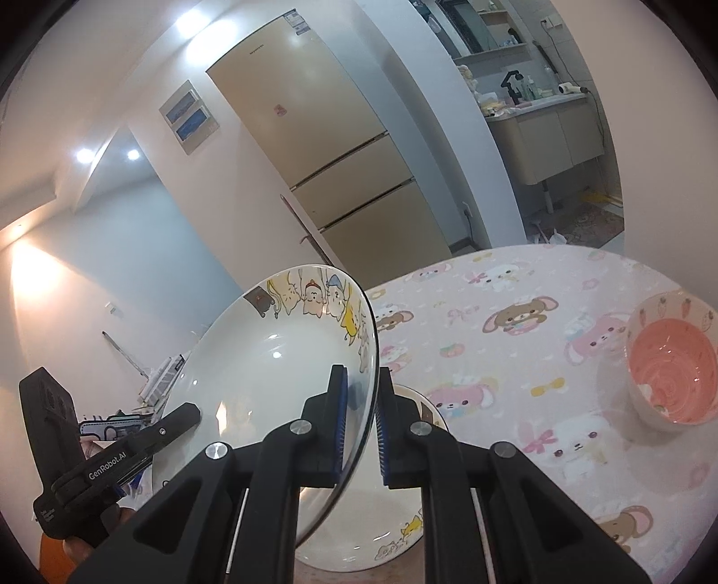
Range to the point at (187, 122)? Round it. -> Approx. 129cm.
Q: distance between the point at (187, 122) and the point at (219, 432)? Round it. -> Approx. 202cm.
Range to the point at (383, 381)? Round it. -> Approx. 10cm.
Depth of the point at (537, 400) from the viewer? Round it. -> Approx. 20cm.
